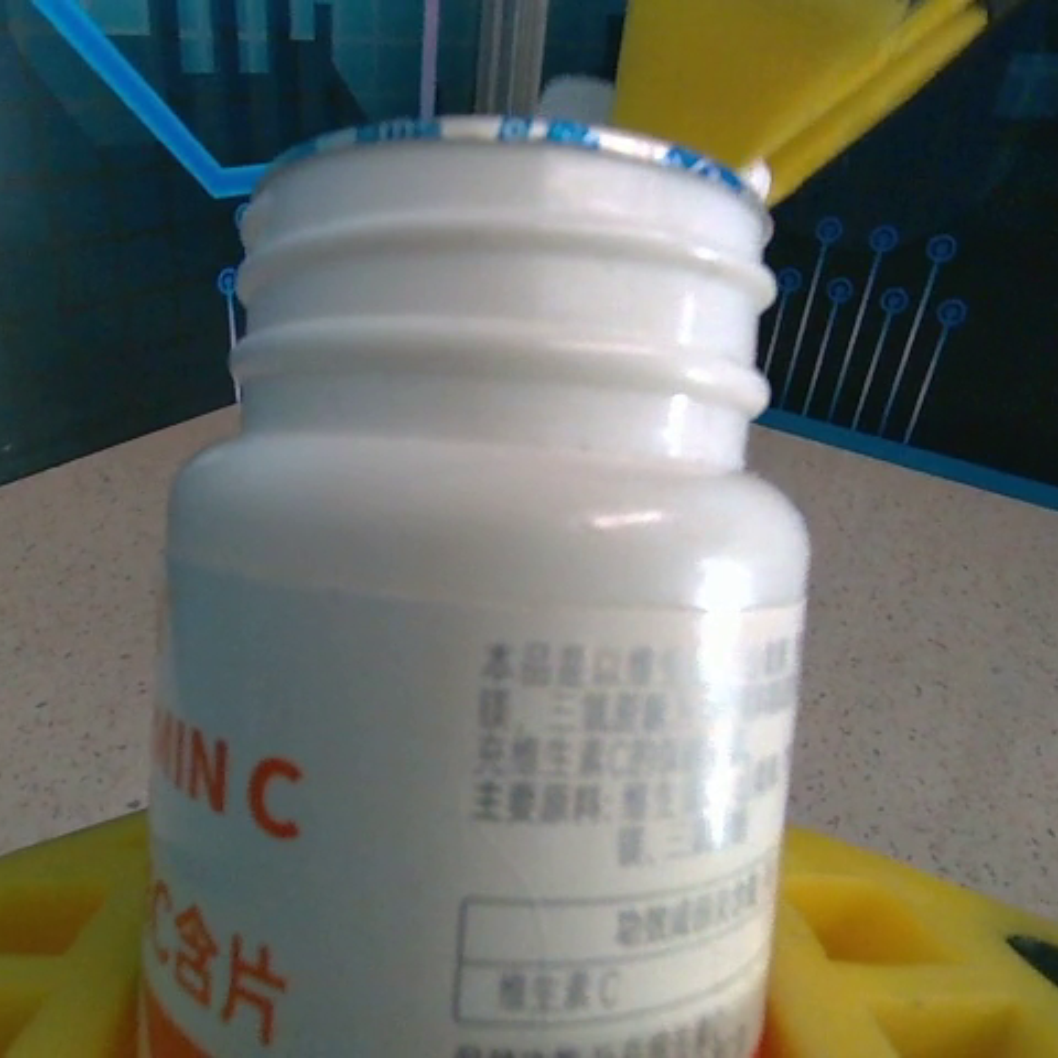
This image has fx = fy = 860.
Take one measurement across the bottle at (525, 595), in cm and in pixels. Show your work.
Actual size: about 4.1 cm
Edges: (167, 580), (802, 607)
Apparent size = sqrt((802 - 167)^2 + (607 - 580)^2) = 636 px
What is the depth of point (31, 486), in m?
0.493
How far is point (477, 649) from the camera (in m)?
0.045
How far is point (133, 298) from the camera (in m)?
0.520
